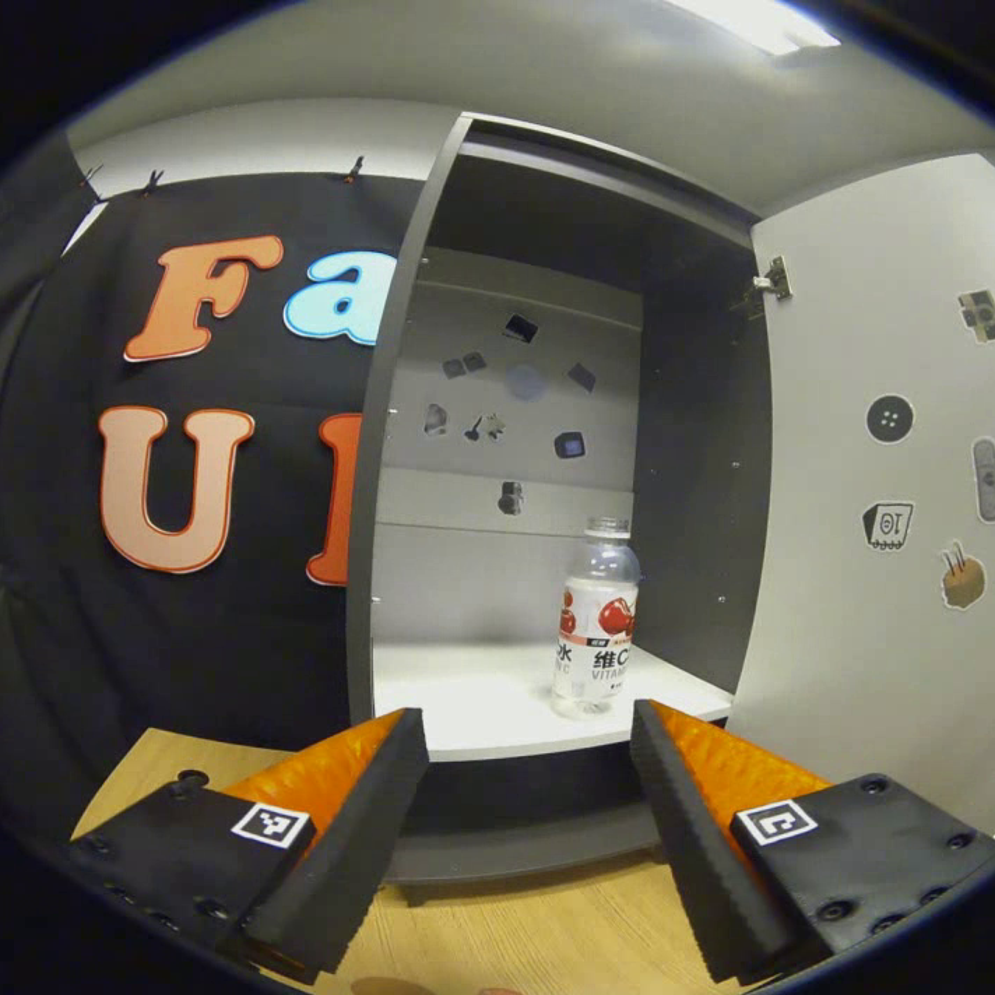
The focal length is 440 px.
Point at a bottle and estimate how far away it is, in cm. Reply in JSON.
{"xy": [600, 598], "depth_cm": 33.7}
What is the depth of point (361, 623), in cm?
23.3
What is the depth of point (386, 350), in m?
0.24
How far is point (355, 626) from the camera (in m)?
0.23
